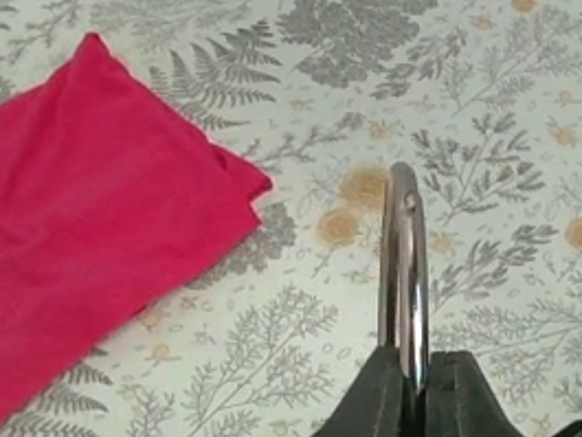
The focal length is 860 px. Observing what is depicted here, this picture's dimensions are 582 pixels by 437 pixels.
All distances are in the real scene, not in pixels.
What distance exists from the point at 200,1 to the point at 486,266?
0.34 metres

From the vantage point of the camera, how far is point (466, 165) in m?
0.63

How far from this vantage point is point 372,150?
0.65 m

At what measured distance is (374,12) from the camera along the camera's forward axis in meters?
0.73

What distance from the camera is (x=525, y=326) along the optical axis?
0.55 m

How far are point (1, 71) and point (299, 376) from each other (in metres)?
0.35

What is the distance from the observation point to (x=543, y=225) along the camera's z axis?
1.959 feet

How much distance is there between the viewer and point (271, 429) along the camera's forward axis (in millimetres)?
533

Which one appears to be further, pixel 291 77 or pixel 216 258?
pixel 291 77

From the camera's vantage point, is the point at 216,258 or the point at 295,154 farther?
the point at 295,154

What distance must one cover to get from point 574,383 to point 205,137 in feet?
1.04

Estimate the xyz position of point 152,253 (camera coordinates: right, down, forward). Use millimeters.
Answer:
(-90, 24, 593)

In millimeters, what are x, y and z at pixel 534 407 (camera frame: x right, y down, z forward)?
(155, 120, 523)

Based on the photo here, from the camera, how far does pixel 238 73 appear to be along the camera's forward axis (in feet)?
2.29

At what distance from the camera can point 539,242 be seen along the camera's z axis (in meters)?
0.59

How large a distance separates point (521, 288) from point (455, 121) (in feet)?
0.50

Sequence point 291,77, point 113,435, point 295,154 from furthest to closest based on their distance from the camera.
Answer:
point 291,77
point 295,154
point 113,435

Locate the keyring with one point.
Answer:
(403, 262)
